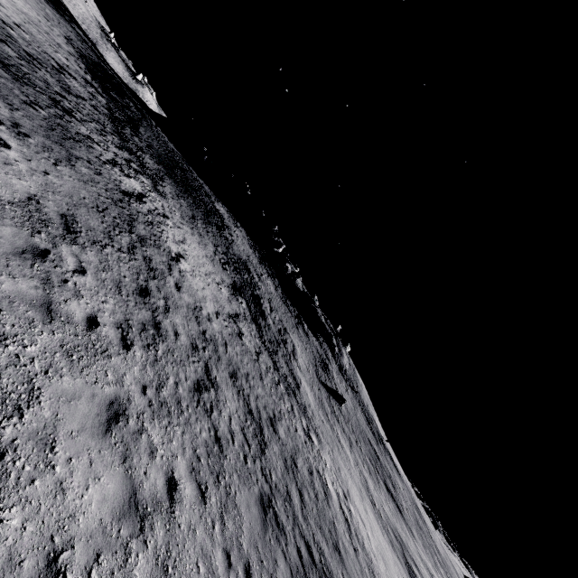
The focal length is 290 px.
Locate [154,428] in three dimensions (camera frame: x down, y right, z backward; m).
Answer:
(3.20, -3.07, -6.62)

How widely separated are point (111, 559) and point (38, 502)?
4.37 feet

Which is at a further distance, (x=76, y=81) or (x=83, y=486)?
(x=76, y=81)

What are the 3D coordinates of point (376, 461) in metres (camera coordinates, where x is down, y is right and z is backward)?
(24.82, 12.51, -41.47)

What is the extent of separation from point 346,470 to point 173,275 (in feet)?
68.6

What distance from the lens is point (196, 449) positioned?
7570mm

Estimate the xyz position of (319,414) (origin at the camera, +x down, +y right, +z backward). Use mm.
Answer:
(12038, 2912, -27812)

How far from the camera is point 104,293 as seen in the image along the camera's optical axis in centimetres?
824

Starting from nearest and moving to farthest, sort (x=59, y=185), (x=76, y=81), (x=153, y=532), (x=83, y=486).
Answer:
(x=83, y=486) < (x=153, y=532) < (x=59, y=185) < (x=76, y=81)

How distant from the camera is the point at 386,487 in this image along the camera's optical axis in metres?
38.4

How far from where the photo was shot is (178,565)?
4.95 metres

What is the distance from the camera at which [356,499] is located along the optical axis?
68.7ft

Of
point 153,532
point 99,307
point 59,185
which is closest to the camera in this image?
point 153,532

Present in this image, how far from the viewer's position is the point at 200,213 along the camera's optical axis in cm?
3375

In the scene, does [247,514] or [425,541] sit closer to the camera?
[247,514]

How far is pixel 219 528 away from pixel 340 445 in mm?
24163

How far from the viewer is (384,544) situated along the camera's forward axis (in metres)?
20.7

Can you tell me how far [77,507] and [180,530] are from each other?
224 cm

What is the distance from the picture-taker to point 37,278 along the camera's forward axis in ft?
20.3

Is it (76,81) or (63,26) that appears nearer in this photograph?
(76,81)

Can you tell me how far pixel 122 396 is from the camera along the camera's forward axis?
6312 millimetres

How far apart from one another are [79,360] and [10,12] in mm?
26947

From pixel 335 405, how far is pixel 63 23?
60318 millimetres
